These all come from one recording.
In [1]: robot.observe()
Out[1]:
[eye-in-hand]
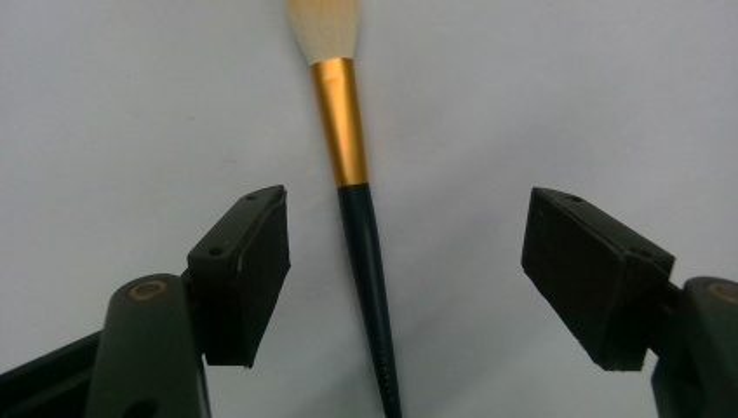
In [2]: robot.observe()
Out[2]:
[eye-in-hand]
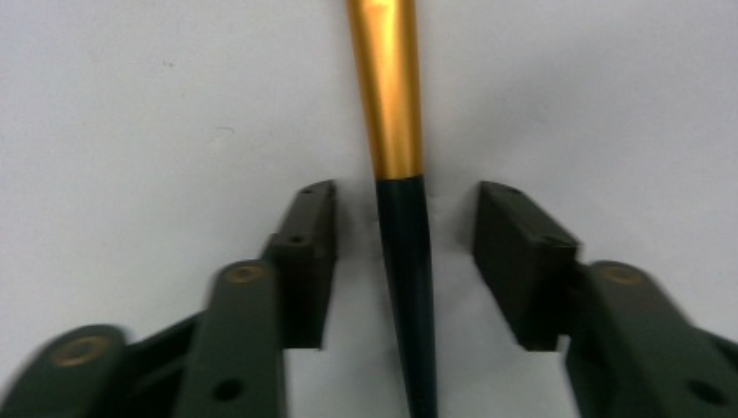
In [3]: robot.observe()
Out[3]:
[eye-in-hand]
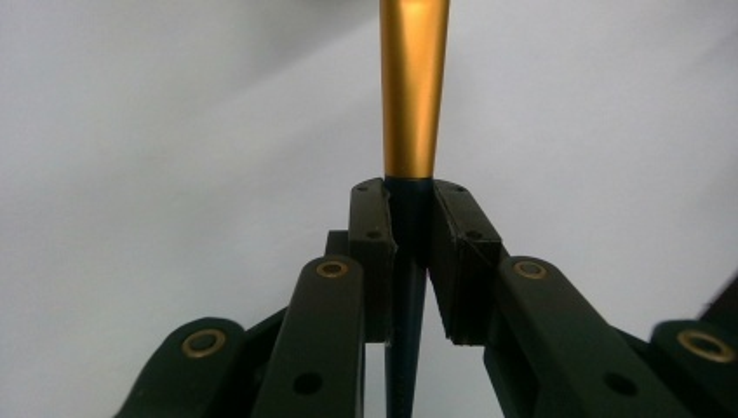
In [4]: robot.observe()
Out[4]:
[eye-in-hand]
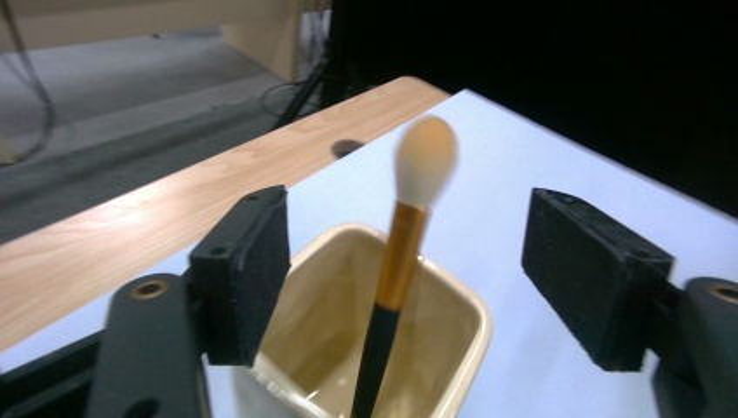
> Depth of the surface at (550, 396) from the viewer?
25.5 centimetres
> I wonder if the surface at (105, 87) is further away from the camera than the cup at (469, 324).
Yes
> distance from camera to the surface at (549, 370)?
26.9 centimetres
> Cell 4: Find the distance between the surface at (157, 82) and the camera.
172.9 centimetres
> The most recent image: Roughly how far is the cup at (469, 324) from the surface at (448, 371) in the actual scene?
3.3 centimetres
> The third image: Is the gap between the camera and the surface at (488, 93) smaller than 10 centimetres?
No
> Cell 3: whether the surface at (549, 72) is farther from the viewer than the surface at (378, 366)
Yes
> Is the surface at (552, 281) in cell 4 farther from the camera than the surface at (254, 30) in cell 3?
No
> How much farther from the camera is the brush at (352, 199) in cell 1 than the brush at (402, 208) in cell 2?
4.8 centimetres
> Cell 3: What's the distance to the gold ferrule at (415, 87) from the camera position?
7.8 centimetres
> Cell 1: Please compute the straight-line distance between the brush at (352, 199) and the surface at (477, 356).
9.2 centimetres
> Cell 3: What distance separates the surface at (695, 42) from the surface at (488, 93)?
16.2 centimetres
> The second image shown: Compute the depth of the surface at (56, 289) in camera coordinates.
12.0 centimetres
